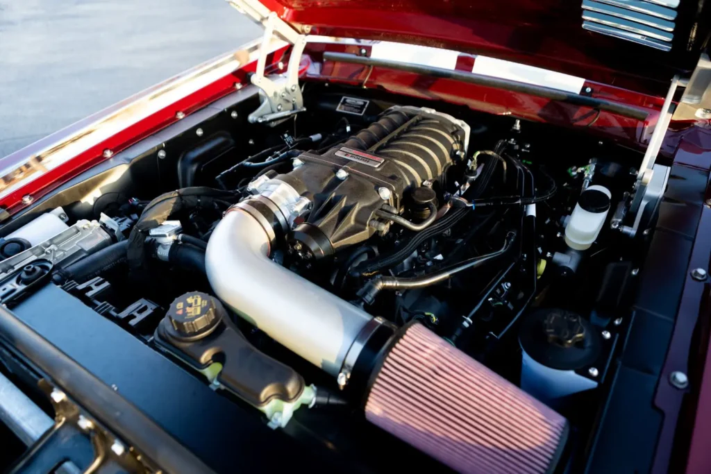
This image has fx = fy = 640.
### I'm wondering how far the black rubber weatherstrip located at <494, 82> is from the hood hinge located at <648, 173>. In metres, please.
0.481 m.

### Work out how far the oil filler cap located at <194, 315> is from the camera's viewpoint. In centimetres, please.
102.7 cm.

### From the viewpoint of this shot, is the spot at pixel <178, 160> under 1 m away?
No.

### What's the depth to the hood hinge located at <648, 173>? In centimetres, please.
134.3 cm.

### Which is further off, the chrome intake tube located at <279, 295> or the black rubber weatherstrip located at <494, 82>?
The black rubber weatherstrip.

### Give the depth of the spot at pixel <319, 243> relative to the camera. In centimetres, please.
118.5 cm.

